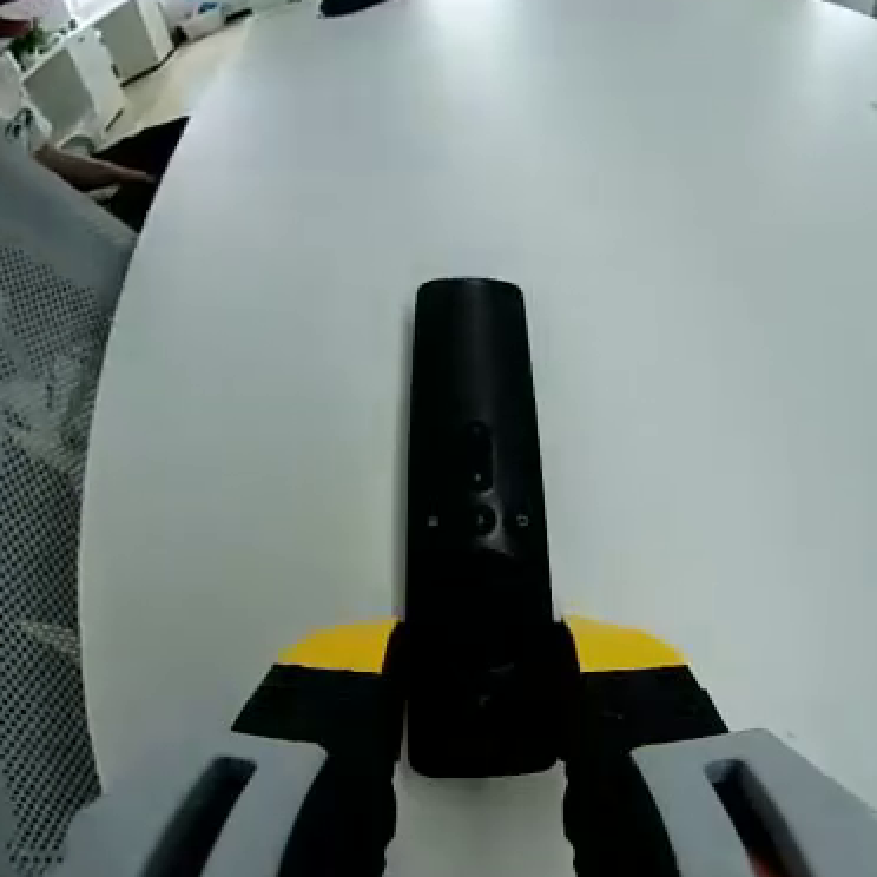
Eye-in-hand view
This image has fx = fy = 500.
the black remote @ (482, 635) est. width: 3.5 cm
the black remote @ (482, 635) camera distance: 10.9 cm
